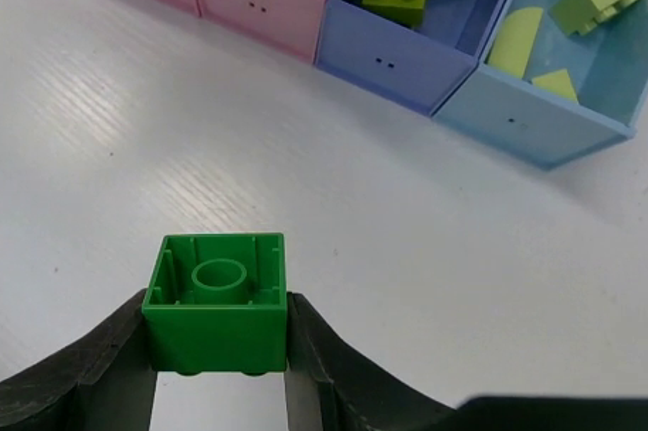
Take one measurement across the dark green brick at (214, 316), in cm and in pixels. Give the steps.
True size ~ 3.5 cm
Edges: (214, 234), (214, 370)
Size in pixels = 370 - 234 = 136 px
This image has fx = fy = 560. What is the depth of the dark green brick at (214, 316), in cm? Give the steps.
Depth = focal length * true size / size in pixels = 560 * 3.5 / 136 = 14.4 cm
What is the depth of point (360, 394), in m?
0.080
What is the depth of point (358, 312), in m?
0.311
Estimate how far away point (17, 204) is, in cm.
32.7
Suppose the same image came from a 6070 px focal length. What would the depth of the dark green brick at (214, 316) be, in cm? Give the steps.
Depth = focal length * true size / size in pixels = 6070 * 3.5 / 136 = 156.2 cm
